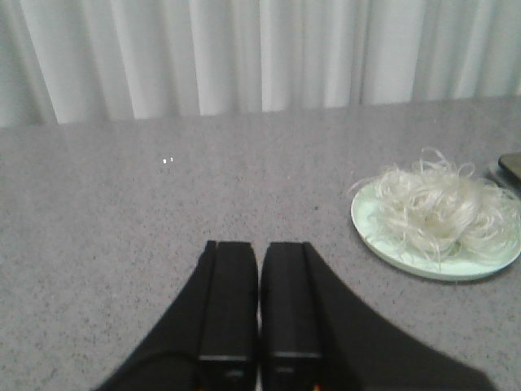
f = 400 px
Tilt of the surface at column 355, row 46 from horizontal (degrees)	89 degrees
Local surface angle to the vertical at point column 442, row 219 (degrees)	37 degrees
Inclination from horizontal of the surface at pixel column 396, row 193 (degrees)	35 degrees
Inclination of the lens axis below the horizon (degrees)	35 degrees
